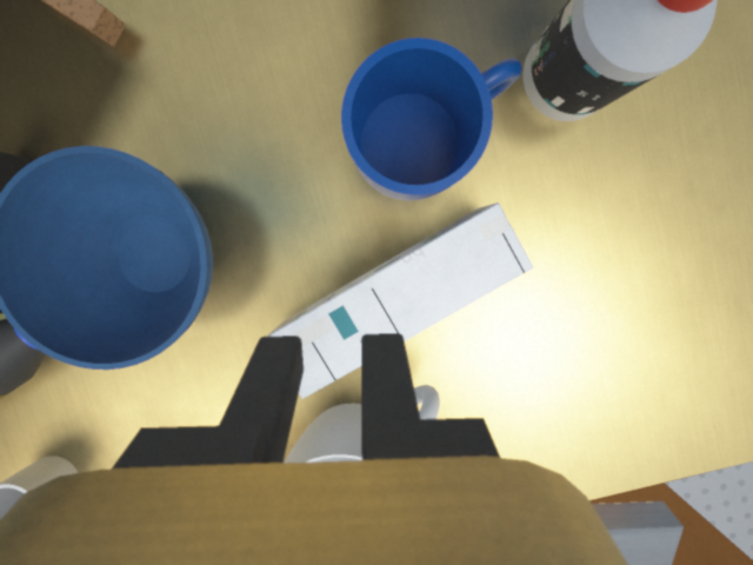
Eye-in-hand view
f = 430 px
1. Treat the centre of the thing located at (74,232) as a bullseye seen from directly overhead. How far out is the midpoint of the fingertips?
about 13.6 centimeters
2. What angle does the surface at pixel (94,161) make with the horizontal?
about 75 deg
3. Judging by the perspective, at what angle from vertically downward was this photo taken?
about 6 deg
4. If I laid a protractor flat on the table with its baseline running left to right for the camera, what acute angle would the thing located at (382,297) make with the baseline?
about 30 deg
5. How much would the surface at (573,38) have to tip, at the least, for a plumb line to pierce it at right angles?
about 90 deg
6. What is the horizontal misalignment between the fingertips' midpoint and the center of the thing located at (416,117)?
about 10.0 centimeters
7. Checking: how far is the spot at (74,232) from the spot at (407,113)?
about 21.6 centimeters
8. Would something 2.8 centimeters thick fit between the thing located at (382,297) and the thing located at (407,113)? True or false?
false
